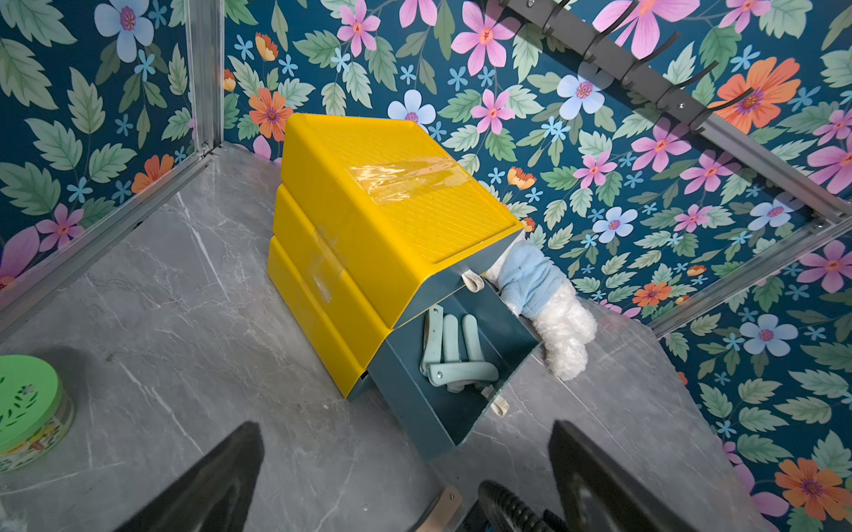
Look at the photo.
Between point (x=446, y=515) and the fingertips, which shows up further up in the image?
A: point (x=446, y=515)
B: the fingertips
B
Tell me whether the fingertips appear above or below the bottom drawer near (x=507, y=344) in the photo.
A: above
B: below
B
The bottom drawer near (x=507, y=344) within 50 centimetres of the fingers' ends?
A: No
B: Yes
B
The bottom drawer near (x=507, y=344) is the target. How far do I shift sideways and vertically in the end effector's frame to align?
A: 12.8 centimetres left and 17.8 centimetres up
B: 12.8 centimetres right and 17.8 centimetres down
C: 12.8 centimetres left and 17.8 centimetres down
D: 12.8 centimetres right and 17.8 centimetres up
B
